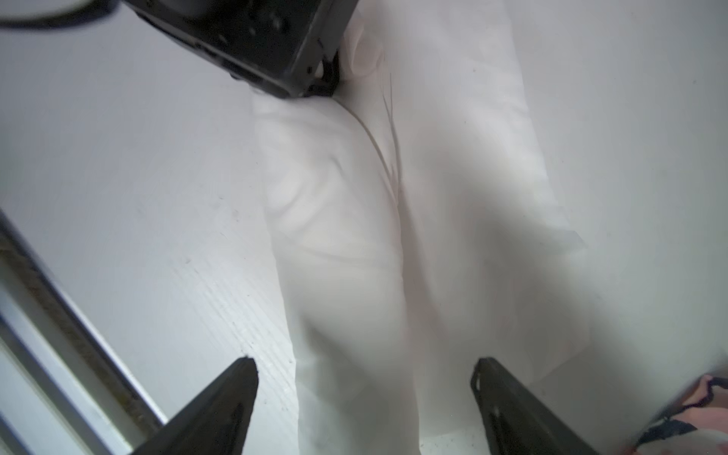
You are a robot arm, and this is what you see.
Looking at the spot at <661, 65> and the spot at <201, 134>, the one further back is the spot at <661, 65>.
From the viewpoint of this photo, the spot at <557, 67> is 23.7 cm away.
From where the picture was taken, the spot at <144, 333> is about 16.6 cm away.
